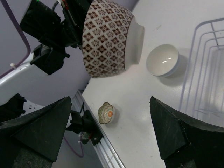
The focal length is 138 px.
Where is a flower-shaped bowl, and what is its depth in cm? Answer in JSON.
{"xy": [105, 112], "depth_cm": 64.7}
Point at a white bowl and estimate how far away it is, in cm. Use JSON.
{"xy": [162, 60], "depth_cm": 50.6}
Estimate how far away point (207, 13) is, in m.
0.468
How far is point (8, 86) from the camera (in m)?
0.360
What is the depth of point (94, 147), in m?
0.644
